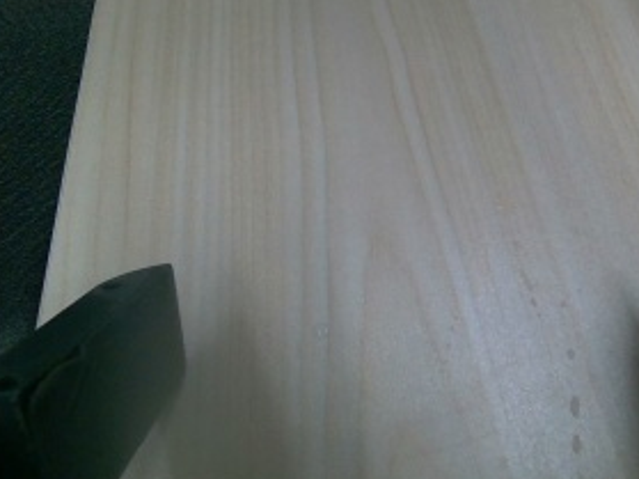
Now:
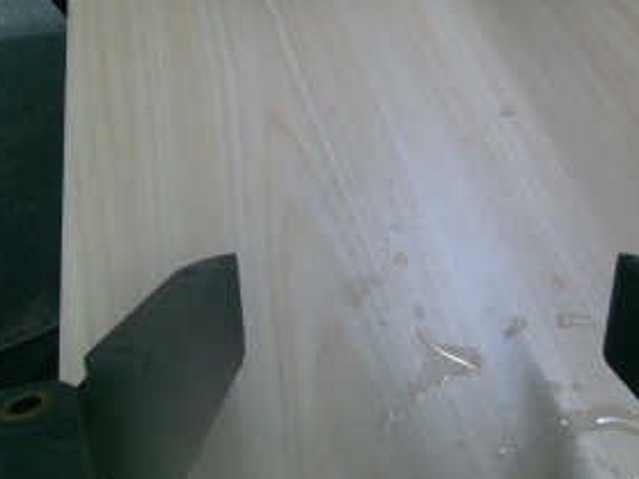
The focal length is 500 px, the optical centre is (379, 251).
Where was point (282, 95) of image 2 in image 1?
[397, 196]
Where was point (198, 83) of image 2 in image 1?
[268, 155]
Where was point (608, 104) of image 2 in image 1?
out of view
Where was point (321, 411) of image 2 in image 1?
out of view
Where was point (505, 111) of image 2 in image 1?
out of view
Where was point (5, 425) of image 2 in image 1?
on the gripper
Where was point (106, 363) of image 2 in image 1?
on the gripper
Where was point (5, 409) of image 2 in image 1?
on the gripper
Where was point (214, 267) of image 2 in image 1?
on the gripper
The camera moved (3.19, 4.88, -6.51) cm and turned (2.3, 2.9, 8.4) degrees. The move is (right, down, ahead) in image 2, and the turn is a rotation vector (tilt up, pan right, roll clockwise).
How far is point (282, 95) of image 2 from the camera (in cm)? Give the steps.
In image 1: (397, 196)
Lens distortion: small
Corrected for the turn = (397, 196) rotated by (-2.3, -2.9, -8.4) degrees = (365, 216)
Shift in y = 216 - 95 = 121 px
Pixels from centre = 216 - 251 = -35 px
Depth = (focal length · move down - pixels from centre · move ahead) / shift = (500 · 4.88 - (-35) · (-6.51)) / 121 = (2440 - 227.85) / 121 = 2212.15 / 121 = 18.3 cm
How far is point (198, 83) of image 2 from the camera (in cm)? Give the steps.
In image 1: (268, 155)
Lens distortion: small
Corrected for the turn = (268, 155) rotated by (-2.3, -2.9, -8.4) degrees = (230, 194)
Shift in y = 194 - 83 = 111 px
Pixels from centre = 194 - 251 = -57 px
Depth = (focal length · move down - pixels from centre · move ahead) / shift = (500 · 4.88 - (-57) · (-6.51)) / 111 = (2440 - 371.07) / 111 = 2068.93 / 111 = 18.6 cm
